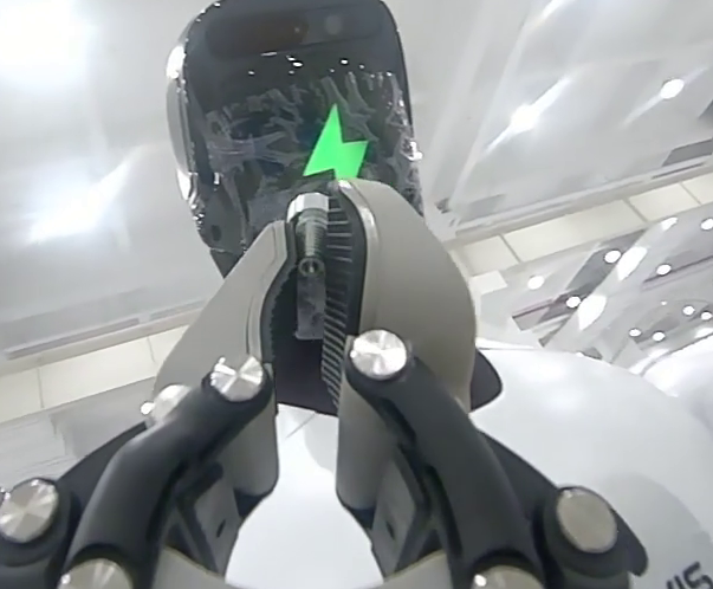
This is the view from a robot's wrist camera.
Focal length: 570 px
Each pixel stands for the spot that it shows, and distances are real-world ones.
distance from the spot at pixel (518, 427) to the spot at pixel (701, 412) is roughly 0.18 m
distance from the spot at pixel (610, 428) to the spot at pixel (600, 271) is roughly 6.17 m
distance from the spot at pixel (143, 327) to the spot at pixel (115, 10) is roughly 2.69 m
When the spot at pixel (143, 327) and the spot at pixel (115, 10) are compared by distance to the camera, the closer is the spot at pixel (115, 10).
The photo places the spot at pixel (701, 412) at a depth of 0.39 m.
Behind the spot at pixel (518, 427), at a greater camera distance, sits the spot at pixel (527, 122), by 4.58 m.
In camera coordinates, the spot at pixel (610, 428) has a depth of 0.30 m.
The spot at pixel (600, 271) is at a depth of 5.97 m.
